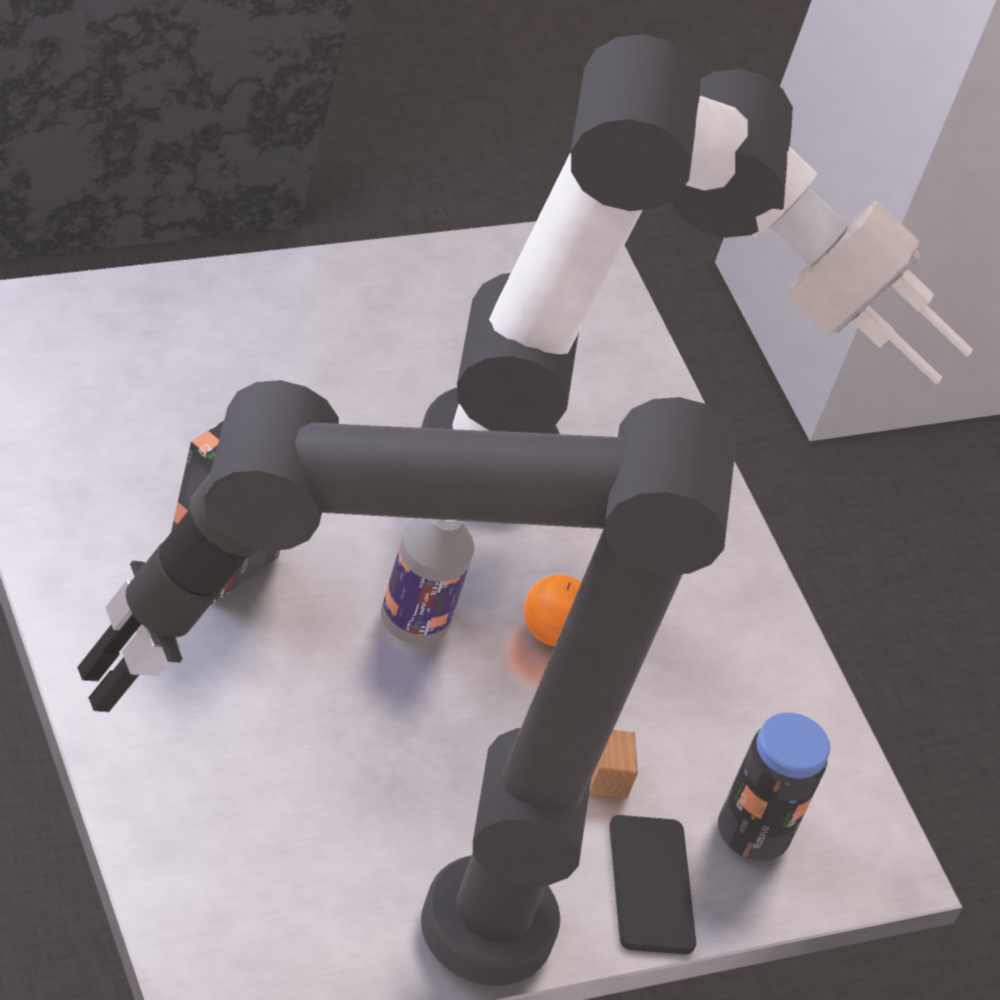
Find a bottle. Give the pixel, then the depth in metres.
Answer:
[427, 580], 3.134 metres

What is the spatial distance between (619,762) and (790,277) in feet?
5.59

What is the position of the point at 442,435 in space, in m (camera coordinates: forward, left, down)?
(2.606, 0.044, -0.049)

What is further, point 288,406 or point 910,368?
point 910,368

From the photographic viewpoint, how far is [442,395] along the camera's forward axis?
3.37 meters

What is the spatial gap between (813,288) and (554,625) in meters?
0.40

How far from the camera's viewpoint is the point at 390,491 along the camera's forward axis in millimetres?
2607

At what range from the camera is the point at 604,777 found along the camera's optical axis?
310.9 cm

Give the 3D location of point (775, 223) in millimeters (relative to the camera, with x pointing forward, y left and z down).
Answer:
(3176, -257, -257)

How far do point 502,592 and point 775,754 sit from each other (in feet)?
1.22

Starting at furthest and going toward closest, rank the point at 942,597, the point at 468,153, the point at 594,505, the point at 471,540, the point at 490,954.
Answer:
the point at 468,153 → the point at 942,597 → the point at 471,540 → the point at 490,954 → the point at 594,505

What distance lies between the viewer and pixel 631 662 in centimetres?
267.5

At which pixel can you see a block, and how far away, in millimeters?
(616, 766), 3104 millimeters

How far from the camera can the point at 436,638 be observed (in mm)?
3206

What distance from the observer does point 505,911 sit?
292.5cm

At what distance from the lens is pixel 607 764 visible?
3.10m

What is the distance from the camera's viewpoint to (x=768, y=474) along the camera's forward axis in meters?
4.65

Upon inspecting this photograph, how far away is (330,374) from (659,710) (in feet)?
1.62

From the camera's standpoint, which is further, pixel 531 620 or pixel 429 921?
pixel 531 620
